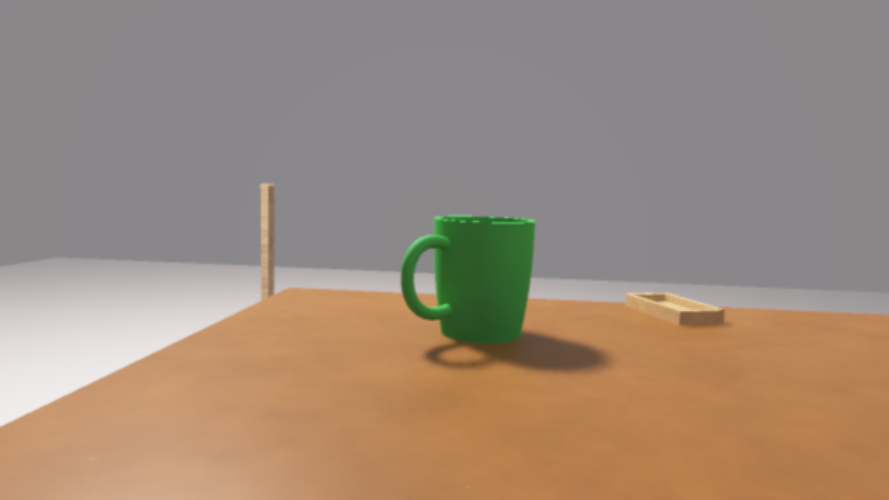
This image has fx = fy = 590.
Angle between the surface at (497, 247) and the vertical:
2°
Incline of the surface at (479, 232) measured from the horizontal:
90°
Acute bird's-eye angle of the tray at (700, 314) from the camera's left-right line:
74°
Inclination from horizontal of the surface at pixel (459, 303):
84°
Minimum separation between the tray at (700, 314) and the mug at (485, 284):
15 centimeters
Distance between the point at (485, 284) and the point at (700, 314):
22 centimeters
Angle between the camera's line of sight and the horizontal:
6°
